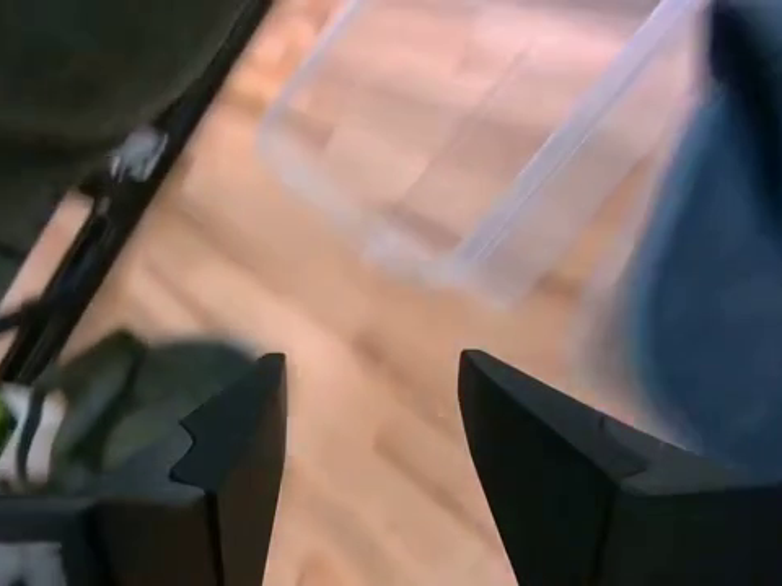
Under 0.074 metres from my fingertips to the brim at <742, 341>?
No
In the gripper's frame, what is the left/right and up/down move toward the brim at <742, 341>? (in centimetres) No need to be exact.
Move 14 centimetres right and 3 centimetres down.
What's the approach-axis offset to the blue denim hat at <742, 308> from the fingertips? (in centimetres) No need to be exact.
Around 9 centimetres to go.
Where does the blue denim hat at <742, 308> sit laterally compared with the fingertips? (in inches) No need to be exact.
Should be 6 inches right.
